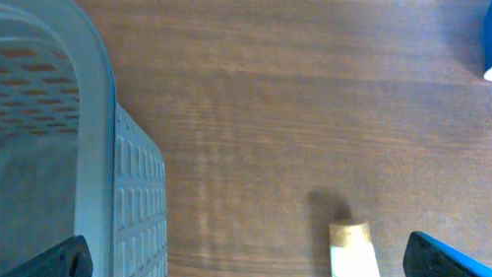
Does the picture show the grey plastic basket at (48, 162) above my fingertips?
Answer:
yes
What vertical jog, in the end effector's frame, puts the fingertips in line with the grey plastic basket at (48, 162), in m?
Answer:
0.146 m down
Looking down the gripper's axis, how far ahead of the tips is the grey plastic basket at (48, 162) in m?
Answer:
approximately 0.301 m
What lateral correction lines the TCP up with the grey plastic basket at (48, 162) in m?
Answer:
0.274 m to the left
